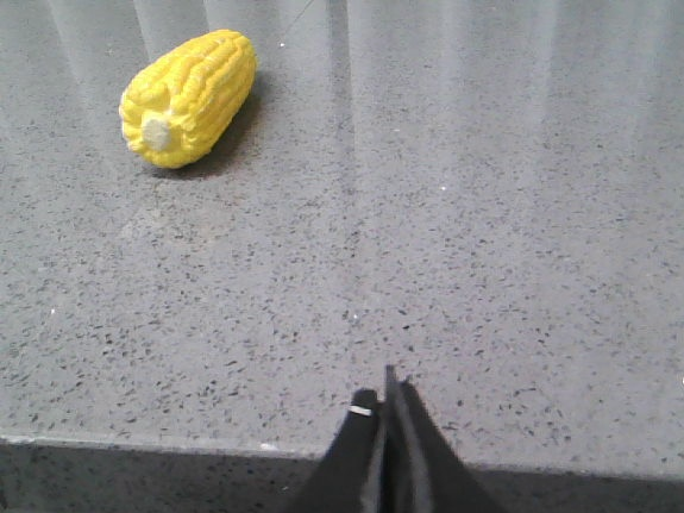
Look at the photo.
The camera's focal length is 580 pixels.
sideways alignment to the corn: 10.2 centimetres left
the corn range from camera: 29.2 centimetres
